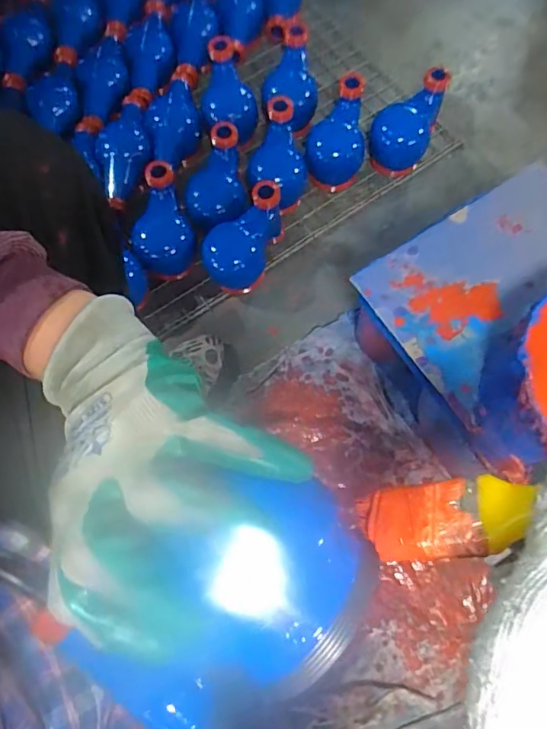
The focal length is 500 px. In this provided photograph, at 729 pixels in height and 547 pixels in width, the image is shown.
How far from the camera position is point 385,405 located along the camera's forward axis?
2.262 ft

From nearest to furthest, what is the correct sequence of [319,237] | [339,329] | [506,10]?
[339,329] → [319,237] → [506,10]

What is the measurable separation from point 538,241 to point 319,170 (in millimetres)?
404

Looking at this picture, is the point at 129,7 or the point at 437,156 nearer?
the point at 437,156

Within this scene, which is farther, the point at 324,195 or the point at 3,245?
the point at 324,195

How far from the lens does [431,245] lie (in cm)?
51.9

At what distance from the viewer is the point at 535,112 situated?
869 mm

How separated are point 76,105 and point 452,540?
0.929 metres

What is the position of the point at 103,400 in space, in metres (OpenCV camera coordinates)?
(-0.081, 0.017, 0.235)

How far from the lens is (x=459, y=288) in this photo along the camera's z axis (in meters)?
0.502

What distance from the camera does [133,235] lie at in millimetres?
765

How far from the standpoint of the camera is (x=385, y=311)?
497mm

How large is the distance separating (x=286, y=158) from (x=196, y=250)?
0.209 metres

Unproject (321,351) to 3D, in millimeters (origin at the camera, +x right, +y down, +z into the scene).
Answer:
(71, -19, 736)

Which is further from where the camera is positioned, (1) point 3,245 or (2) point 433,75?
(2) point 433,75

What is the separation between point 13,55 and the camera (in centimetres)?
92.2

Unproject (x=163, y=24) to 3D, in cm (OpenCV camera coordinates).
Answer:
(-19.5, -60.0, 89.2)

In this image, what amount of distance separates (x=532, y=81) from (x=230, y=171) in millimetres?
553

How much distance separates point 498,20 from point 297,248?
616mm

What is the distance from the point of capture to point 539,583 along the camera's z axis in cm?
16.2

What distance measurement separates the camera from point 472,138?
2.827 feet

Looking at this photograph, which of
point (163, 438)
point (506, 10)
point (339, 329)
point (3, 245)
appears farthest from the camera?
point (506, 10)

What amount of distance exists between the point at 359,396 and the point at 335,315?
143 millimetres
